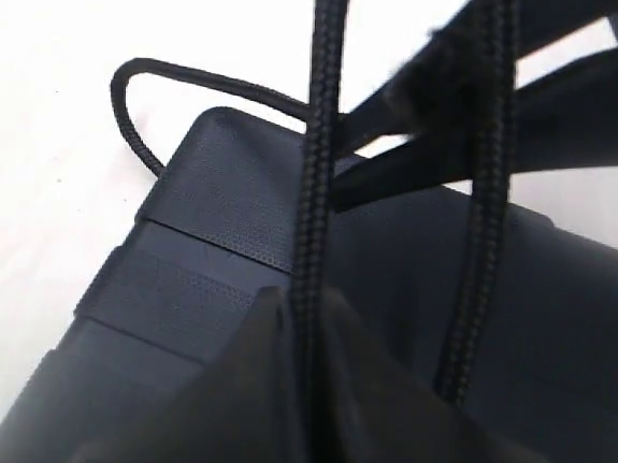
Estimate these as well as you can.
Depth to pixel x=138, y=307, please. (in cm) 17.0 cm
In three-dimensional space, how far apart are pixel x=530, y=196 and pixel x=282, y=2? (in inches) 7.5 in
